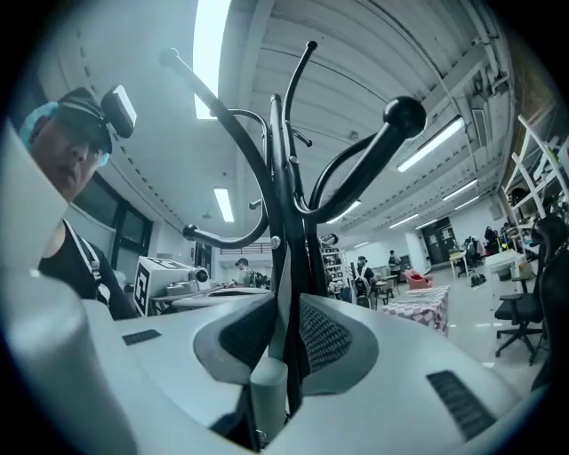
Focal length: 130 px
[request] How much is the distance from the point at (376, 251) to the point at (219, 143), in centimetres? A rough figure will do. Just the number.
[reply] 533
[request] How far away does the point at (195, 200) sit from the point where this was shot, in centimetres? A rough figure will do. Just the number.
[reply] 253
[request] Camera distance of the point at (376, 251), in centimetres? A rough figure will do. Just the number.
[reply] 430
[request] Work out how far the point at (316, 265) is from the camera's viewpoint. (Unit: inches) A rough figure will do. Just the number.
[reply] 5
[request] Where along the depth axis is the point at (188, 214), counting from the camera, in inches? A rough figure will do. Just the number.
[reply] 120
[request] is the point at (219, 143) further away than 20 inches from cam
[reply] Yes.
